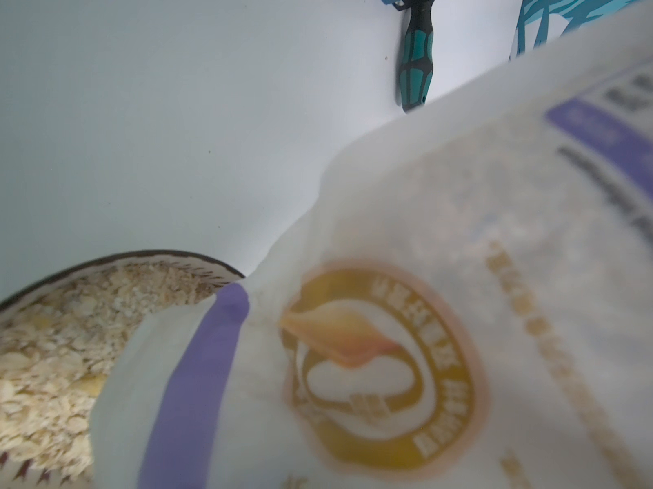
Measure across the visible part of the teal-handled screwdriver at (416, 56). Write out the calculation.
Real span ≈ 2.8 cm
Edge pixels: (400, 56), (432, 56)
Apparent span = 432 - 400 = 32 px
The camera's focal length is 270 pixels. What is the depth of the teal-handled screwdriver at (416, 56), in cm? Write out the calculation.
Depth = focal length · real span / apparent span = 270 · 2.8 / 32 = 23.6 cm
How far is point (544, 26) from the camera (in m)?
0.51
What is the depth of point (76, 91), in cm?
10.9
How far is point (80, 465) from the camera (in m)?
0.12
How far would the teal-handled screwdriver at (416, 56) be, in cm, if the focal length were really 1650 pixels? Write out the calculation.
Depth = focal length · real span / apparent span = 1650 · 2.8 / 32 = 144.4 cm
